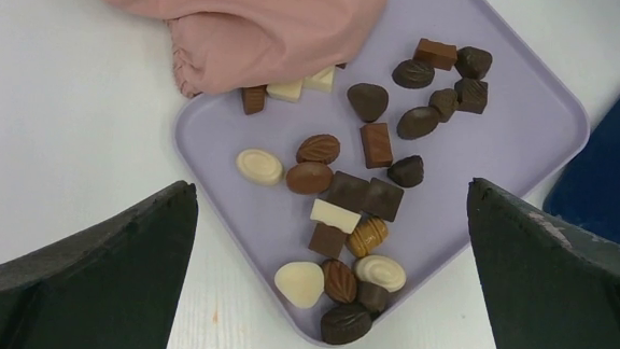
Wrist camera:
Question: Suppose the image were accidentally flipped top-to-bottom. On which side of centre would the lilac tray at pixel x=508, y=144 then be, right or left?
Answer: Right

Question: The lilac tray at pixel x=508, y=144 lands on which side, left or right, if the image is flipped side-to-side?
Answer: Left

